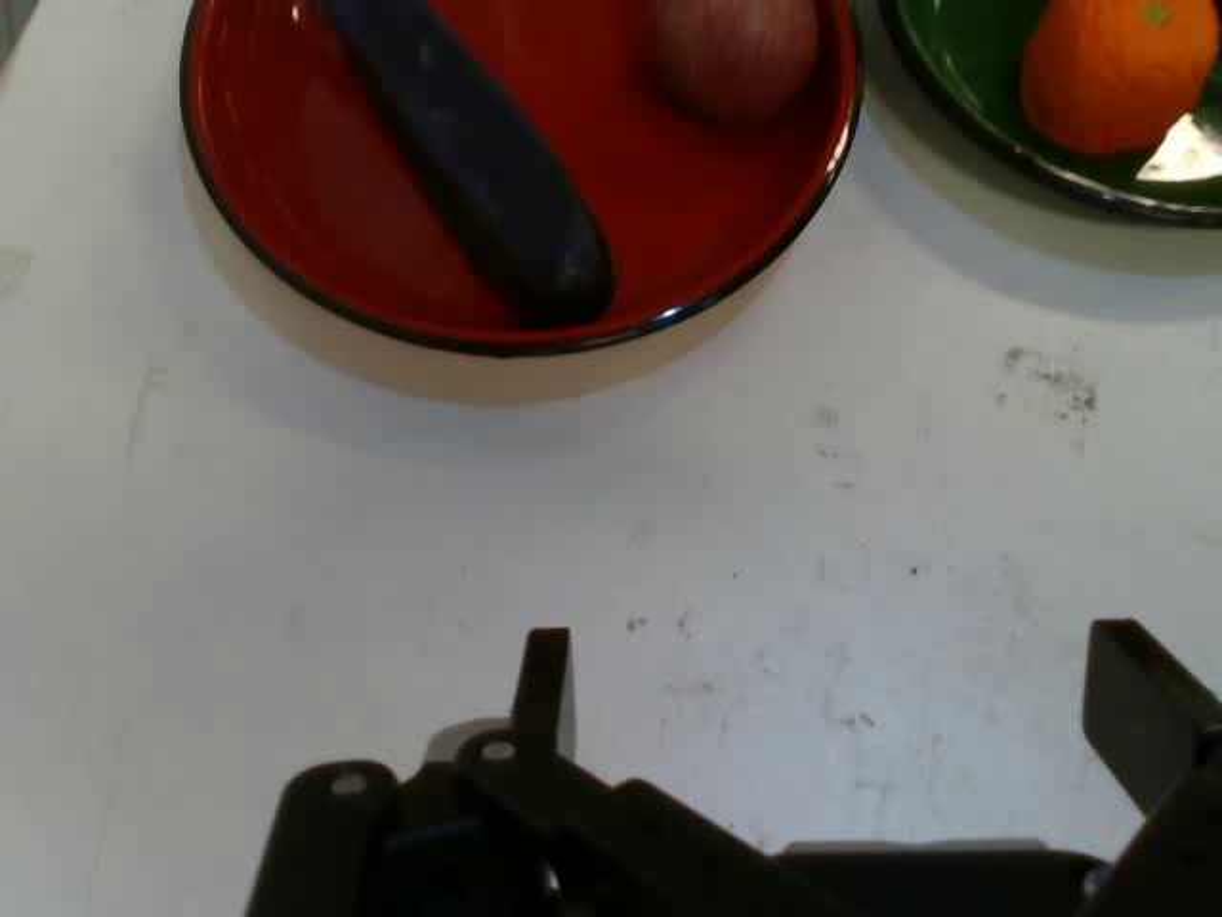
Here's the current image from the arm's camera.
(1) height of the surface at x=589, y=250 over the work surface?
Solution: 36 millimeters
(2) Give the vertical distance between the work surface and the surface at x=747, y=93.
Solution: 35 millimeters
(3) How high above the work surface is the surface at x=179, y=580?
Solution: 0 millimeters
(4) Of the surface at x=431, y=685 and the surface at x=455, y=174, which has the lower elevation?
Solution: the surface at x=431, y=685
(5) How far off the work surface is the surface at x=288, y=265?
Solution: 35 millimeters
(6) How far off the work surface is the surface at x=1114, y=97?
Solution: 36 millimeters
